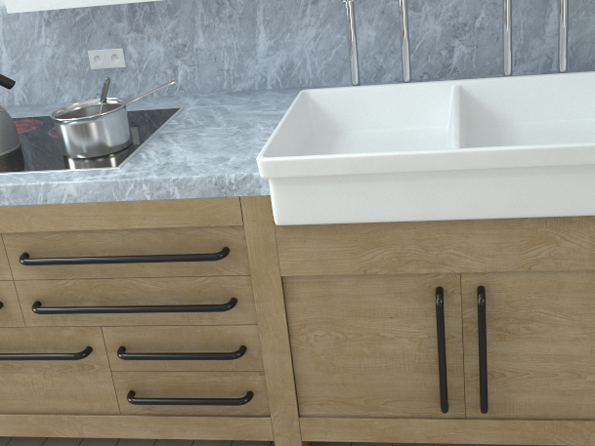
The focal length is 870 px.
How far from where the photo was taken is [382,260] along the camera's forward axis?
2.33m

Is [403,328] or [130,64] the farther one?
[130,64]

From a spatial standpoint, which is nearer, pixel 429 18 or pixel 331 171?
pixel 331 171

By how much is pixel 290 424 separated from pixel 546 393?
753mm

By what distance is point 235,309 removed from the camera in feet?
8.15

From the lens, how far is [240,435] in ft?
8.68

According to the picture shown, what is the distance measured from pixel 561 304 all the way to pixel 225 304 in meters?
0.92

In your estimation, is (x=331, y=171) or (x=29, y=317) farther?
(x=29, y=317)

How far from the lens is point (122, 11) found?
10.3 feet

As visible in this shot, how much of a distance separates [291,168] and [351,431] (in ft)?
2.82

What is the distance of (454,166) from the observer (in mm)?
2144

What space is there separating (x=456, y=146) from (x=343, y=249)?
1.35ft

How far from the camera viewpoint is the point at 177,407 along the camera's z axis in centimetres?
266

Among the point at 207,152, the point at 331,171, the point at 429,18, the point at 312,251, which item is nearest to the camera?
the point at 331,171

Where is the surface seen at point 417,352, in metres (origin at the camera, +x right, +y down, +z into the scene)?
(0.34, 0.37, 2.44)

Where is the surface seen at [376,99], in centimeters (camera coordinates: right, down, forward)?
(26, -40, 282)

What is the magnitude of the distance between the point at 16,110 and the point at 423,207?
1774 millimetres

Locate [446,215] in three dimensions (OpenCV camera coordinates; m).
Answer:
(0.38, -0.02, 2.23)

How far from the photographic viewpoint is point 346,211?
2269mm

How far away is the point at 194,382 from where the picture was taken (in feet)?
8.56

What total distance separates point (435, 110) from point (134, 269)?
1.08 meters

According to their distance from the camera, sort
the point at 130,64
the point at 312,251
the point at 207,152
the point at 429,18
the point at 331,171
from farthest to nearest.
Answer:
the point at 130,64
the point at 429,18
the point at 207,152
the point at 312,251
the point at 331,171

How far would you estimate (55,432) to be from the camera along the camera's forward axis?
2766 millimetres
